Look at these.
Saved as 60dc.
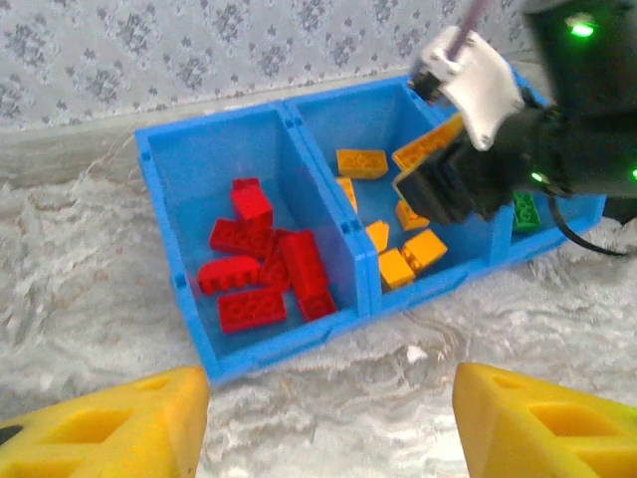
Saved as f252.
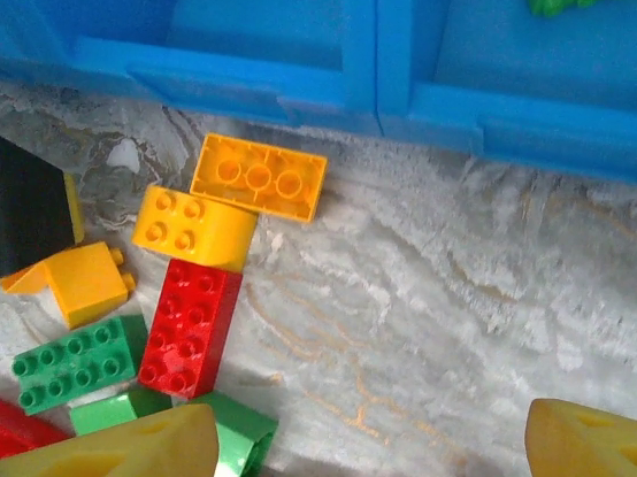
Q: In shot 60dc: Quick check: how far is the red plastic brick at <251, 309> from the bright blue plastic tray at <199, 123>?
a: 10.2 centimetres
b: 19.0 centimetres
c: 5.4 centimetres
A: b
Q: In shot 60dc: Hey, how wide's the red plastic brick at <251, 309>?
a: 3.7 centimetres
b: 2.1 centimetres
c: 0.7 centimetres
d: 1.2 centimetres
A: a
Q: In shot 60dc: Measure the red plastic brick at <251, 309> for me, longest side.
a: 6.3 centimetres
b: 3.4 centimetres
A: a
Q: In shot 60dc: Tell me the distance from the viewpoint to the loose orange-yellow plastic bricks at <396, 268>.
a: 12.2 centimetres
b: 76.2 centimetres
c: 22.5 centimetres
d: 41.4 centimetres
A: d
